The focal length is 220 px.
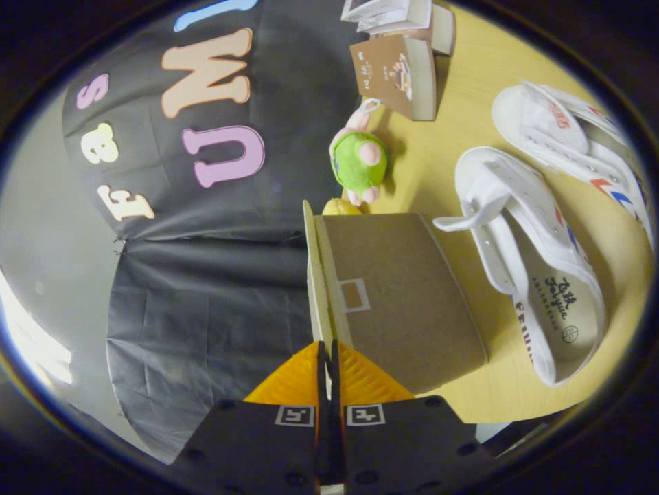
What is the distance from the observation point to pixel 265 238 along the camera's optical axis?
110.4cm

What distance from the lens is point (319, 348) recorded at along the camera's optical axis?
0.424 feet

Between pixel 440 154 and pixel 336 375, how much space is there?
1.034ft

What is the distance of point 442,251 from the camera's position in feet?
0.903

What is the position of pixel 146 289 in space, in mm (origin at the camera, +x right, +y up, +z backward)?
(-908, -227, -824)

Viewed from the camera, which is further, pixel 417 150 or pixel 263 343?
pixel 263 343

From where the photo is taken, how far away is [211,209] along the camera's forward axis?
93.0 centimetres

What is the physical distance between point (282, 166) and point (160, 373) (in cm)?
111.9

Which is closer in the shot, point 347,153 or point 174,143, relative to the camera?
point 347,153

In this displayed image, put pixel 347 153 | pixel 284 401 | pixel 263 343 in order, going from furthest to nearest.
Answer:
pixel 263 343, pixel 347 153, pixel 284 401

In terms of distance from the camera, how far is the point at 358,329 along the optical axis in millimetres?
185

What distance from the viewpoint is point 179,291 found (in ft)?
2.816

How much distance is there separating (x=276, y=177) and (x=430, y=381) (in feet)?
2.891

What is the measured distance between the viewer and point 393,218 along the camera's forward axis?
0.304 metres

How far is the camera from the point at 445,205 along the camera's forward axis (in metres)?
0.273

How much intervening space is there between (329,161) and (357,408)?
2.841 ft

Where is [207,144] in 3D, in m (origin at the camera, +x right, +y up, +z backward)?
(-0.444, 0.436, -0.657)

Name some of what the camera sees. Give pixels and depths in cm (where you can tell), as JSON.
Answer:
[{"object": "storage box", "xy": [397, 295], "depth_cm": 21.6}, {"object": "counter", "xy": [469, 103]}]
